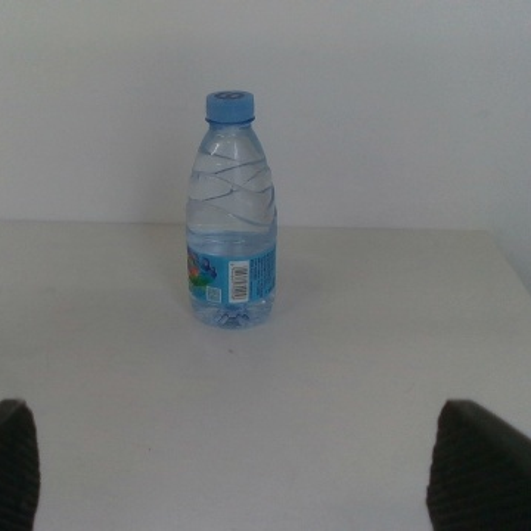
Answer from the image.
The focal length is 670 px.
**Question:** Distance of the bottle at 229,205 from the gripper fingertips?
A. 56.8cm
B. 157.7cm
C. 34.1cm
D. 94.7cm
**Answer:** C

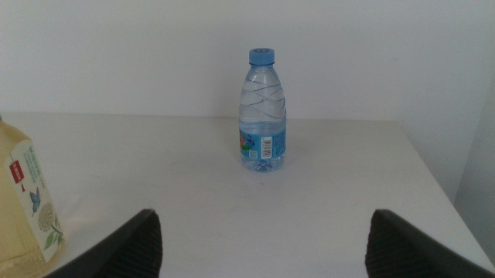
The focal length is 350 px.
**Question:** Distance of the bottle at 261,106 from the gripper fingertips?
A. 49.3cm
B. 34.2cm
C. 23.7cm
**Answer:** B

